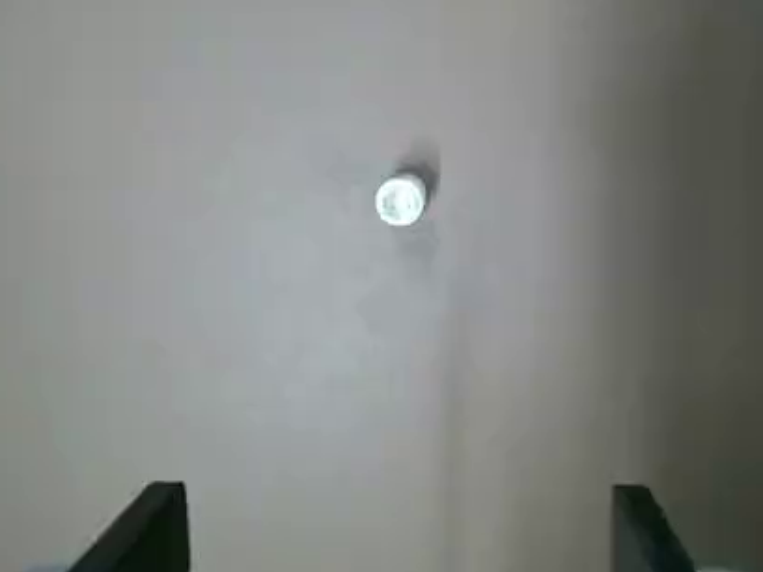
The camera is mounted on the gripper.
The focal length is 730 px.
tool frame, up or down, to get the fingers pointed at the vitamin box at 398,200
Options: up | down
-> up
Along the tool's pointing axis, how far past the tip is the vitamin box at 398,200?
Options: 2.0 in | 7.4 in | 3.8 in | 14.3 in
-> 14.3 in
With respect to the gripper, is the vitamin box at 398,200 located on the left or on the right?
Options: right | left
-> left
